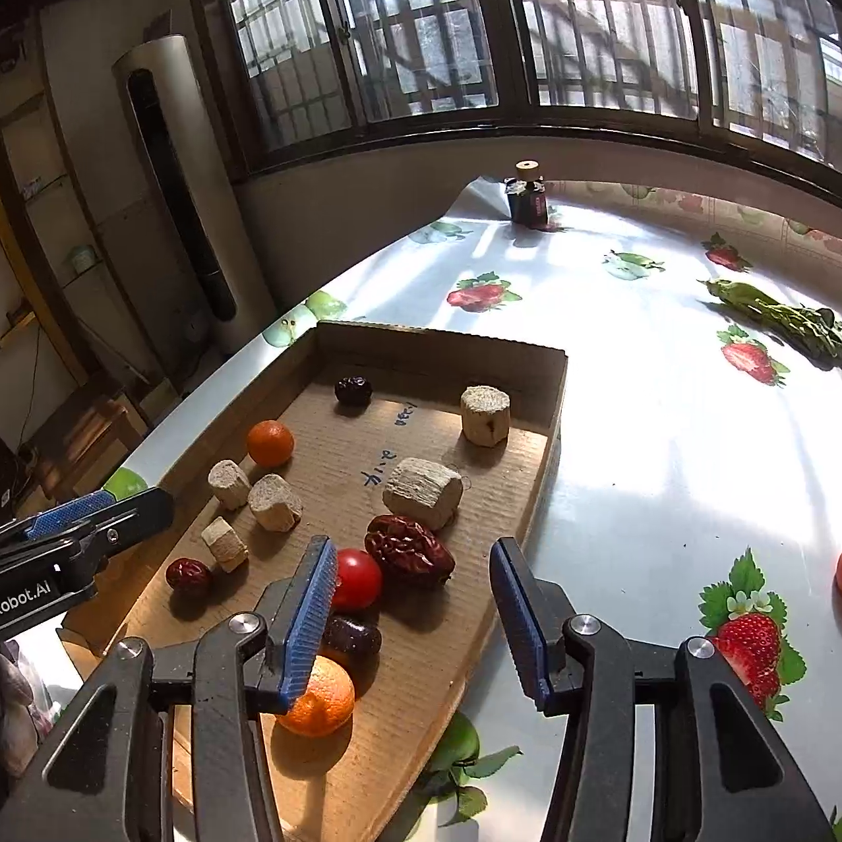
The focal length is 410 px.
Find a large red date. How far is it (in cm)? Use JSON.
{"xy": [411, 552], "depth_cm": 17.3}
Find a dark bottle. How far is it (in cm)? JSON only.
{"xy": [527, 196], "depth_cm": 48.2}
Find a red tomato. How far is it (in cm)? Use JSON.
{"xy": [356, 579], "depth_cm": 16.2}
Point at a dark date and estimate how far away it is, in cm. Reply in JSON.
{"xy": [351, 638], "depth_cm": 15.1}
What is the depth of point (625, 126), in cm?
81.8
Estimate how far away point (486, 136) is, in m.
0.976
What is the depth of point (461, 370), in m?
0.275
